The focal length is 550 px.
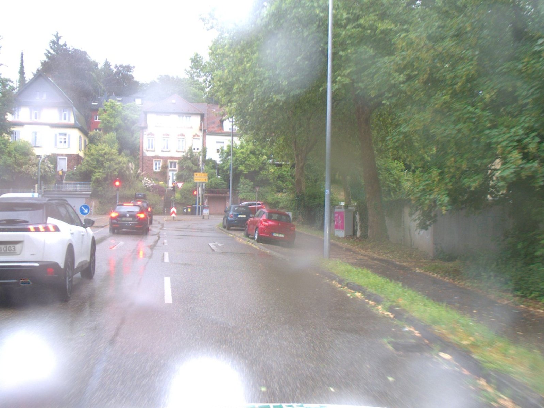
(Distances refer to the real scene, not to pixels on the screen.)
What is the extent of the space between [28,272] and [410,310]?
5.46 metres

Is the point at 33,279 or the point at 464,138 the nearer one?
the point at 33,279

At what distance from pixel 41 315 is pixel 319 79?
19.7 meters

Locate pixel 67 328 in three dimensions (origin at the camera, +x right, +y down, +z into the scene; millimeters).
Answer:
(-2789, 1629, 7433)

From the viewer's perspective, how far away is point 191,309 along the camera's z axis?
8002 mm

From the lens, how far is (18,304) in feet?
24.0

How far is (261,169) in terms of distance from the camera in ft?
239

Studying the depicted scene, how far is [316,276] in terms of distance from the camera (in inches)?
509

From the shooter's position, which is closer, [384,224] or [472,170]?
[472,170]

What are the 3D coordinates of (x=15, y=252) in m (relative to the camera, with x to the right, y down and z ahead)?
(-3.46, 0.63, 7.30)

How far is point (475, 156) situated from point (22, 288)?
1021cm

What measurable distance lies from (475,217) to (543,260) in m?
8.60

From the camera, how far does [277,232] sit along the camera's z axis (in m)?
23.9

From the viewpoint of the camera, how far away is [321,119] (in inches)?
1389

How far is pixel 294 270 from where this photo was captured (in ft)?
46.2

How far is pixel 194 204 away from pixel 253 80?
48830 millimetres

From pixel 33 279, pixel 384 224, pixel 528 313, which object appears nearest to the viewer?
pixel 33 279

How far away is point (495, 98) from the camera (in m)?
13.5

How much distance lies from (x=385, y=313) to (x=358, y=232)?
23.4 metres

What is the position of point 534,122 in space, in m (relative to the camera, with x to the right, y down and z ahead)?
(5.84, -1.72, 12.39)

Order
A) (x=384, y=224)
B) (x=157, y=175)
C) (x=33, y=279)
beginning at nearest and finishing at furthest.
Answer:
(x=33, y=279), (x=384, y=224), (x=157, y=175)

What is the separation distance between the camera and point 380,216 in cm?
2511

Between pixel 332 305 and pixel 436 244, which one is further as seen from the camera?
pixel 436 244
